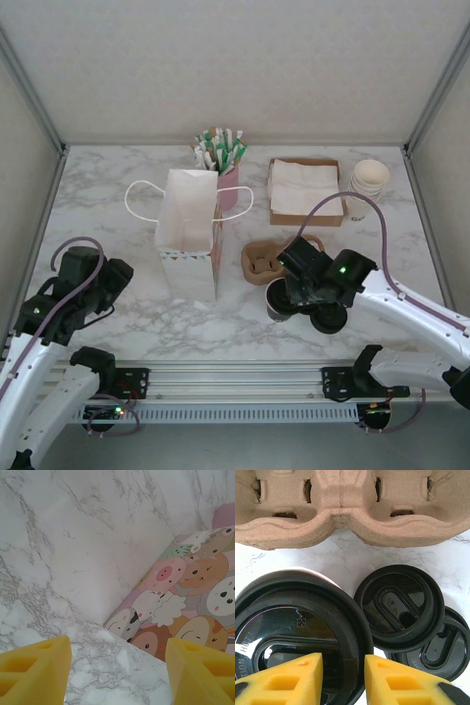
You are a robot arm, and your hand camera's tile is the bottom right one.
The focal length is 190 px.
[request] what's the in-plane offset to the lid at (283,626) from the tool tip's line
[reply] 3.1 cm to the left, 1.2 cm up
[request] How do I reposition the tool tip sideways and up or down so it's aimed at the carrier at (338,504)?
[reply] 0.5 cm to the left, 6.6 cm up
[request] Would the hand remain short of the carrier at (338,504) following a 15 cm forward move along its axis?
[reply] No
